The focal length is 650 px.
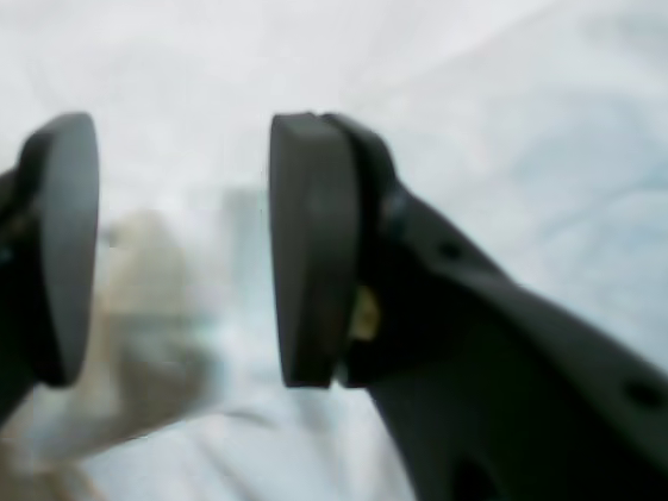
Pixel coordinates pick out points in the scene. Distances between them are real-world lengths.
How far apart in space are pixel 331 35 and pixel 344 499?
13.3cm

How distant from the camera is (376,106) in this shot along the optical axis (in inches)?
6.80

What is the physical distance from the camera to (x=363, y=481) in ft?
0.66

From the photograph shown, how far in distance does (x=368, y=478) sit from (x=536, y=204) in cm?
9.1

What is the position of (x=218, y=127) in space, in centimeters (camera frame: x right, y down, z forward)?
(-3.1, -3.3, 17.1)

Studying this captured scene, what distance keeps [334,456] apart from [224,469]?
3.2 cm

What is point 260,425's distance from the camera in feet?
0.63

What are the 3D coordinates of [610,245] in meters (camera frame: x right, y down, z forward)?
(0.071, -0.002, 0.191)

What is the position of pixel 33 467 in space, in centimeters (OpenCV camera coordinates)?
(-9.5, 7.0, 19.8)

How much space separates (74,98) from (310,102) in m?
0.07

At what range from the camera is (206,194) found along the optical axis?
6.87 inches

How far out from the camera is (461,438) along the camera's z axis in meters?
0.08

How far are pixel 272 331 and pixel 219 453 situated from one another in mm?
42

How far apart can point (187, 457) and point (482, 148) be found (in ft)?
0.40

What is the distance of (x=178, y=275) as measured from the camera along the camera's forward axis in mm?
178

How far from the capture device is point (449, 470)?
8.8cm

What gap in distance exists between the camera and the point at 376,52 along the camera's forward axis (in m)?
0.17

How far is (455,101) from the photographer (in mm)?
173
